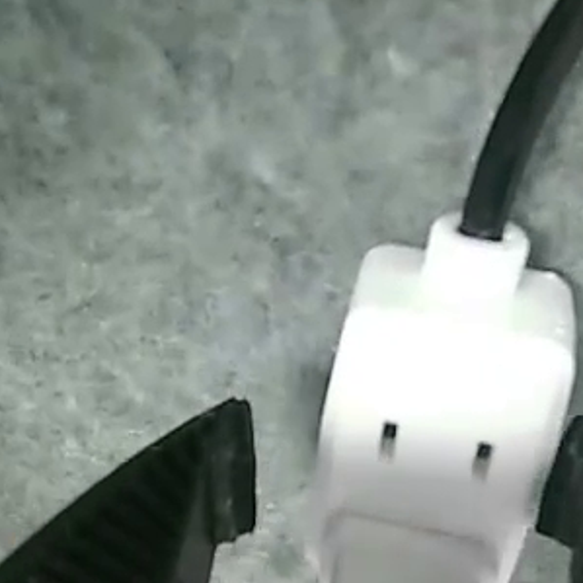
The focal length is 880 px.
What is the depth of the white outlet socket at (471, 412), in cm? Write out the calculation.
Physical size ≈ 3.4 cm
Opposite edges: (331, 381), (561, 432)
Size in pixels = sqrt((561 - 331)^2 + (432 - 381)^2) = 236 px
Distance = focal length * physical size / size in pixels = 880 * 3.4 / 236 = 12.7 cm
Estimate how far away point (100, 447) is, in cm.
16.9
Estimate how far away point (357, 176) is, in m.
0.13
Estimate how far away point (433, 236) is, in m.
0.12
